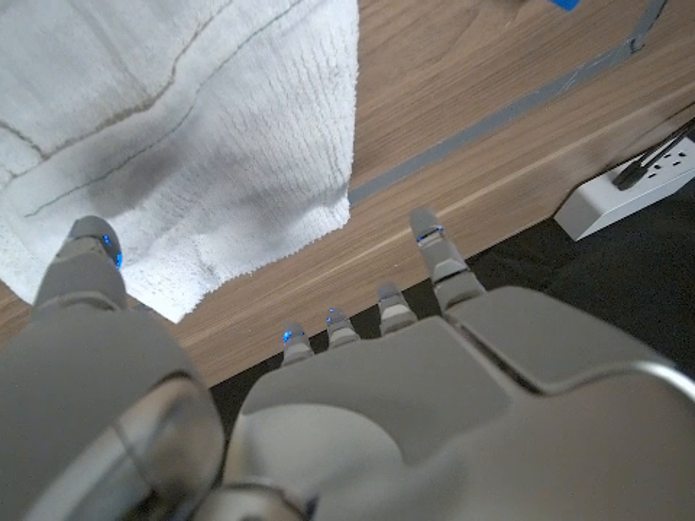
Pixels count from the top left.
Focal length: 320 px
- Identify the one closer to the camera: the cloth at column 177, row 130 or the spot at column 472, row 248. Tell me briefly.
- The cloth at column 177, row 130, it seems.
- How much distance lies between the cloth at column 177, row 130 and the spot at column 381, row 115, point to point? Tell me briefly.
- Close to 5.2in.
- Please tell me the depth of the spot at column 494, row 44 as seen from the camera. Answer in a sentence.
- The depth is 8.8in.
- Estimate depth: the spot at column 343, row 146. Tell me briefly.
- Roughly 8.7in.
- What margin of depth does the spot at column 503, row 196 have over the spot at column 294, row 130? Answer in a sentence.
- The spot at column 503, row 196 is 8.8in farther back.
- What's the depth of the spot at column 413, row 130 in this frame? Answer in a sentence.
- It's 9.9in away.
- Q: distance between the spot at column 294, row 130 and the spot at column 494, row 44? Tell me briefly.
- Looks like 5.4in.
